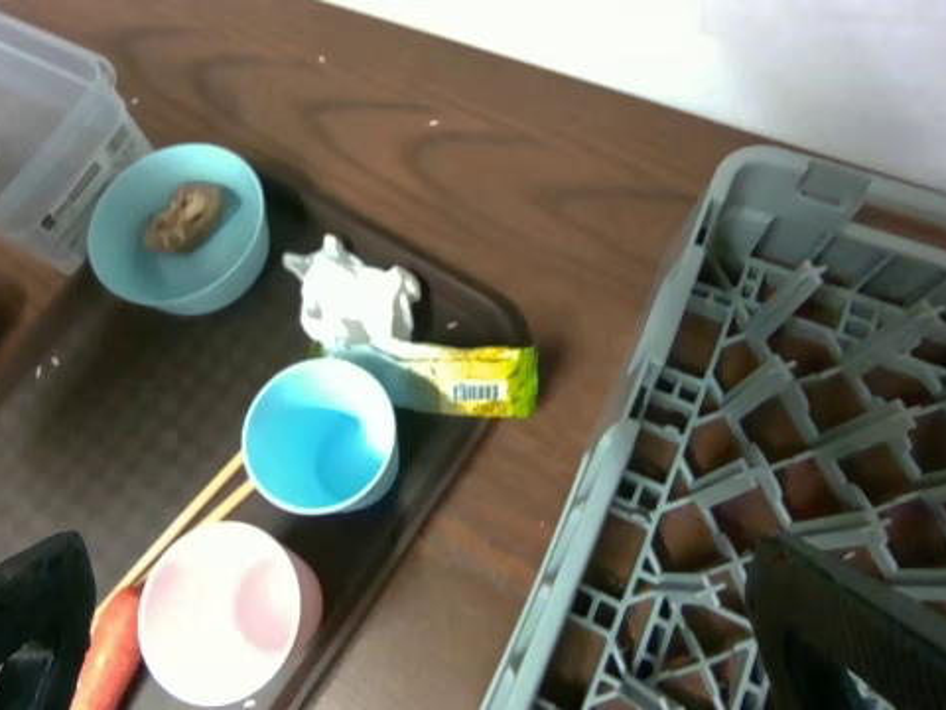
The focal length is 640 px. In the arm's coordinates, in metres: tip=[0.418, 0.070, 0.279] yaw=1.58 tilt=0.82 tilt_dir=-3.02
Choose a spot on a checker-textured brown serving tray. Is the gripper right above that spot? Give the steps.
Checker-textured brown serving tray: at (89, 440)
Going straight down, the gripper lands at: (485, 605)
Error right in the image ≈ -0.256 m
Error up in the image ≈ 0.097 m
Image right, in the arm's axes = (cos(yaw), sin(yaw)) = (cos(1.58), sin(1.58)) = (-0.009, 1.000)
Image up, in the arm's axes = (-sin(yaw), cos(yaw)) = (-1.000, -0.009)
Move = error right · image right + error up · image up = -0.256 · (-0.009, 1.000) + 0.097 · (-1.000, -0.009) = (-0.095, -0.257) m
Goal = tip + move = (0.418, 0.070) + (-0.095, -0.257) = (0.323, -0.187) m
Length of the move = √((-0.095)² + (-0.257)²) = 0.274 m
Lined up (within 0.02 m)? 0.274 ≥ 0.02, so no
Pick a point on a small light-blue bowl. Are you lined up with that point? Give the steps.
Small light-blue bowl: at (186, 284)
Going straight down, the gripper lands at: (485, 605)
Error right in the image ≈ -0.204 m
Error up in the image ≈ 0.208 m
Image right, in the arm's axes = (cos(yaw), sin(yaw)) = (cos(1.58), sin(1.58)) = (-0.009, 1.000)
Image up, in the arm's axes = (-sin(yaw), cos(yaw)) = (-1.000, -0.009)
Move = error right · image right + error up · image up = -0.204 · (-0.009, 1.000) + 0.208 · (-1.000, -0.009) = (-0.206, -0.206) m
Goal = tip + move = (0.418, 0.070) + (-0.206, -0.206) = (0.212, -0.136) m
Length of the move = √((-0.206)² + (-0.206)²) = 0.291 m
Lined up (within 0.02 m)? 0.291 ≥ 0.02, so no
